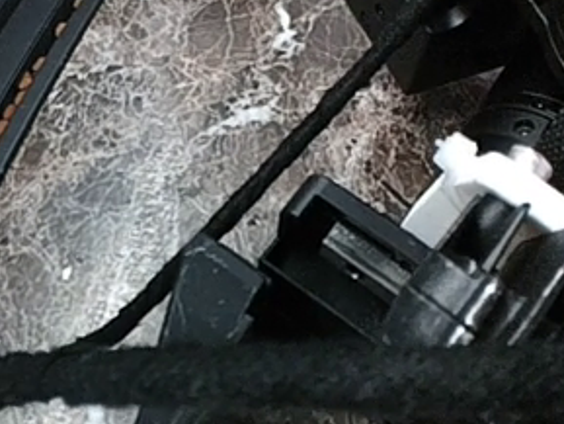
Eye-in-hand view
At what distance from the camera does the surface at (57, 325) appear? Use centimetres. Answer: 21.3 centimetres
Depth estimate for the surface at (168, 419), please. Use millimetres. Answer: 143 millimetres
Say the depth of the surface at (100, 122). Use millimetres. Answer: 253 millimetres
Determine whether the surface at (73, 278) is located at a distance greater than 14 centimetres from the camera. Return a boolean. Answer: true
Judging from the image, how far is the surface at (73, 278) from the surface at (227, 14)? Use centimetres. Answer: 13.2 centimetres
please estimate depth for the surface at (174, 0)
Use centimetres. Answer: 28.5 centimetres
